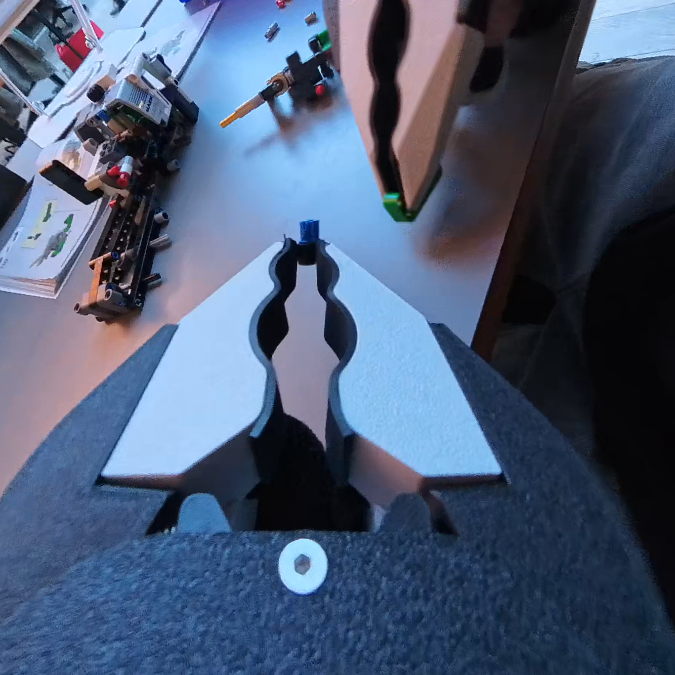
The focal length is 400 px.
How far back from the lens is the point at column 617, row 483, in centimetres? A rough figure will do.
Approx. 21 cm

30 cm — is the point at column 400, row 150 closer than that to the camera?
Yep

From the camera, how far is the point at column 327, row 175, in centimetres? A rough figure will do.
Approx. 22 cm

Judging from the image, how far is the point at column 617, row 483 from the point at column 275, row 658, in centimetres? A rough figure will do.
Approx. 21 cm

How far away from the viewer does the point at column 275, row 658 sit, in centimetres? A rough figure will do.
Approx. 5 cm

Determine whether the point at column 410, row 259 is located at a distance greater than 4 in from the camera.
Yep

